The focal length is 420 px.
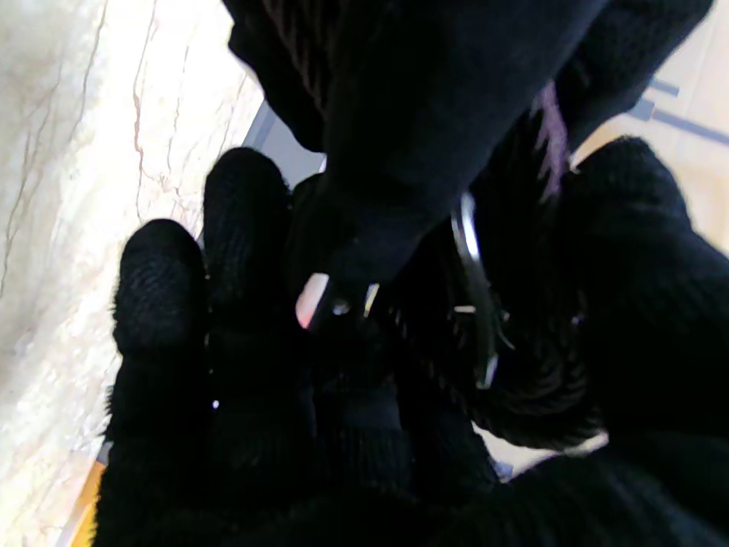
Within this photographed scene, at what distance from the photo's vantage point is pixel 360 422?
0.090m

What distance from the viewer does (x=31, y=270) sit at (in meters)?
0.212

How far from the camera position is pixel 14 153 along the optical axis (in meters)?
0.176

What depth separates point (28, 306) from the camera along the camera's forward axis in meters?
0.219

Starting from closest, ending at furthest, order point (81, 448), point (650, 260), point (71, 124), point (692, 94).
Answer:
1. point (650, 260)
2. point (71, 124)
3. point (81, 448)
4. point (692, 94)

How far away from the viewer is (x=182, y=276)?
83mm

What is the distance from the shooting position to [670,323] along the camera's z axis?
0.060 m

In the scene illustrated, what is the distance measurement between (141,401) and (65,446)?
323 millimetres

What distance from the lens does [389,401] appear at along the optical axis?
94mm

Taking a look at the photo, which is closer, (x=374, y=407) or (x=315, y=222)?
(x=315, y=222)

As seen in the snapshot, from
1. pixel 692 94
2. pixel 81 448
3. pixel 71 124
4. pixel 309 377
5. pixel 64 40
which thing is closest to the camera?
pixel 309 377

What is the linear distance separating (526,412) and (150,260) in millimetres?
84

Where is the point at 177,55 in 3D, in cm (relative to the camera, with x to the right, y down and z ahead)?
(-12.2, -14.2, 26.1)

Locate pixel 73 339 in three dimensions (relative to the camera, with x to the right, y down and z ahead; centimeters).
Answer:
(-19.9, 4.5, 27.2)

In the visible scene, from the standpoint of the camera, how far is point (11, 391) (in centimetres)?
23.2

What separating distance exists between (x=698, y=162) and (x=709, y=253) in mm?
412

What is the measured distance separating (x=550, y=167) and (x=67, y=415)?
0.369 meters

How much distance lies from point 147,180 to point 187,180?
0.191 feet

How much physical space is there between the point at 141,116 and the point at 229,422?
24.0 cm

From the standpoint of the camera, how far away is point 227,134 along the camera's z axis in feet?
1.246

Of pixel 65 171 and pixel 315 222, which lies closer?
pixel 315 222

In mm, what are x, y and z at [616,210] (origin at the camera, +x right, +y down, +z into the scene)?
(41, -10, 70)
